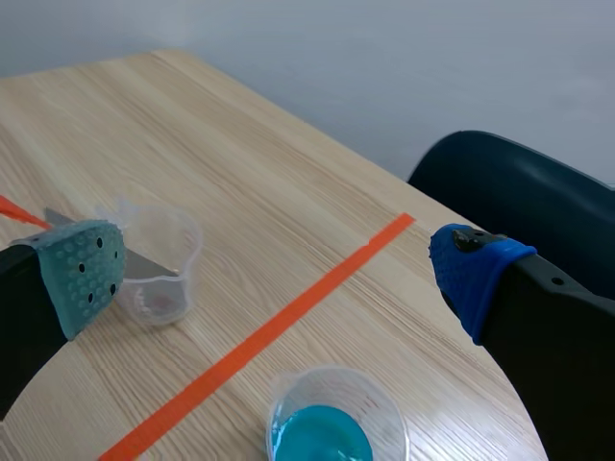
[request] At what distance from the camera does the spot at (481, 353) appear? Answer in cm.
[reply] Around 40 centimeters.
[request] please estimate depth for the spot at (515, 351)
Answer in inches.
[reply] The spot at (515, 351) sits about 3 inches away.
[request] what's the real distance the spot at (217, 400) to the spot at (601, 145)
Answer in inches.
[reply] Just about 62 inches.
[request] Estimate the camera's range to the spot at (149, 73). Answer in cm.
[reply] Depth: 72 centimeters.
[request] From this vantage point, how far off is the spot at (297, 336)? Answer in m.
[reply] 0.38 meters or so.
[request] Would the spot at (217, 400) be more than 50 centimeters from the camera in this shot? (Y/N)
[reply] N.
